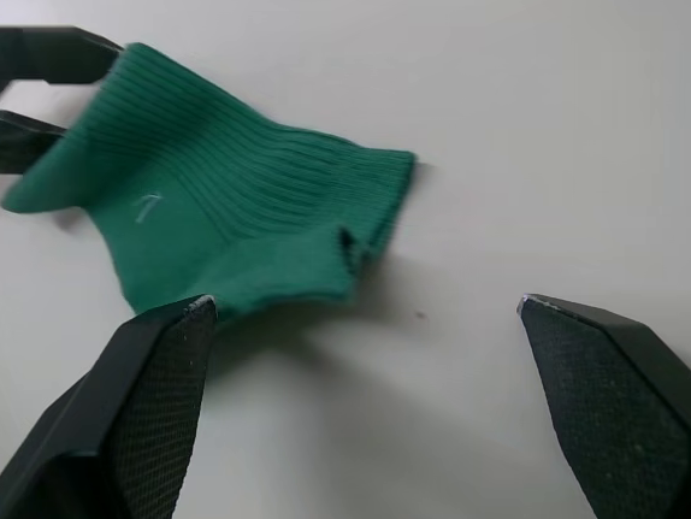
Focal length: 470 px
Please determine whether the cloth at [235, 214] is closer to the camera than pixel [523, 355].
nope
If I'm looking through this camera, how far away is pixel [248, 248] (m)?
Roughly 0.144 metres.
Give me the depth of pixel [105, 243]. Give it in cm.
Approximately 17.5 centimetres.
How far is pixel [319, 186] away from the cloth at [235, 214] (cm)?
3.1 centimetres
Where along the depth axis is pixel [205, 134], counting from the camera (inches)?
That's 6.9 inches.
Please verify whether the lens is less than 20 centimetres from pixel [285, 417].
yep
